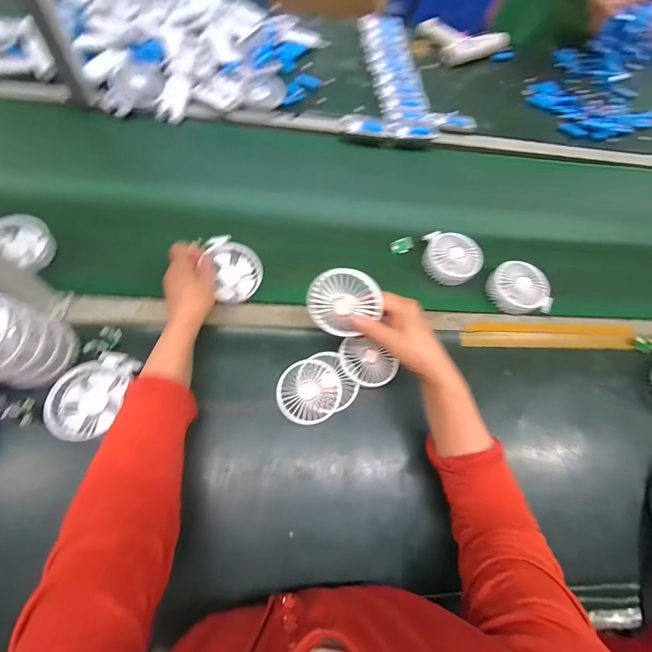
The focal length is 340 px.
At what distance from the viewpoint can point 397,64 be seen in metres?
0.797

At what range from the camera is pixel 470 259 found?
57.1cm

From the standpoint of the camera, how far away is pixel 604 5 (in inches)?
27.99

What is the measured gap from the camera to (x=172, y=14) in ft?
2.478

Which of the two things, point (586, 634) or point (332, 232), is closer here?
point (586, 634)

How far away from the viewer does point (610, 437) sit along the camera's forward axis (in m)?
0.500

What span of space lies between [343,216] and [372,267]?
0.415 feet

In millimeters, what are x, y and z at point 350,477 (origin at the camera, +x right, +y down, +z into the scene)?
(34, 206, 446)

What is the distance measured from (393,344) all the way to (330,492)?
21.7 centimetres

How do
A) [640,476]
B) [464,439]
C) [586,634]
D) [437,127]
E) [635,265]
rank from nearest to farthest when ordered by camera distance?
[586,634]
[464,439]
[640,476]
[437,127]
[635,265]

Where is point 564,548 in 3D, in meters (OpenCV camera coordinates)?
(0.320, 0.298, 0.436)

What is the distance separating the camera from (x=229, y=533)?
15.62 inches

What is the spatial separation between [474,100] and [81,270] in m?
0.883

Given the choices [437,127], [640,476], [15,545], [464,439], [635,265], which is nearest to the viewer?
[464,439]

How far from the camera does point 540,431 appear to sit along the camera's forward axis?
1.655 feet

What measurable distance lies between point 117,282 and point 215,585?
507 millimetres

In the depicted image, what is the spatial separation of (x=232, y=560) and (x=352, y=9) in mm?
1321

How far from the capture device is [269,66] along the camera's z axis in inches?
28.34

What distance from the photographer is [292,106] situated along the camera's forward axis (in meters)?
0.713

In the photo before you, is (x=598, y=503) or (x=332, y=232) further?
(x=332, y=232)

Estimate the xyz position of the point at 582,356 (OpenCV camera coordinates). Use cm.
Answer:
(41.6, 5.2, 54.4)

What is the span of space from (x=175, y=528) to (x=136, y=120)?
2.266 feet
